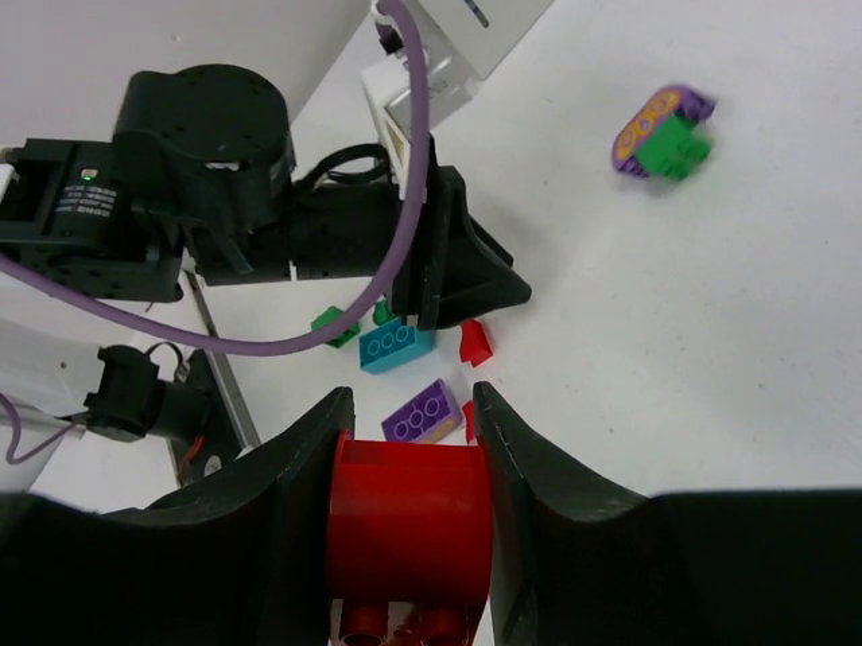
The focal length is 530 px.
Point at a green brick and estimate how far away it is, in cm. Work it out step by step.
Location: (671, 154)
Endpoints: (654, 132), (692, 170)
Apparent span = √((692 − 654)² + (170 − 132)²) = 54 px
Actual span ≈ 3.5 cm
Depth = focal length × actual span / apparent span = 530 × 3.5 / 54 = 34.4 cm
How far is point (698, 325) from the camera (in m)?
0.31
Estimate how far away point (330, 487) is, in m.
0.10
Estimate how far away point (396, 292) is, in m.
0.32
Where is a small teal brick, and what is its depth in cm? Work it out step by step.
Location: (391, 346)
Endpoints: (385, 323), (402, 364)
Apparent span = √((402 − 385)² + (364 − 323)²) = 44 px
Actual span ≈ 3.8 cm
Depth = focal length × actual span / apparent span = 530 × 3.8 / 44 = 45.8 cm
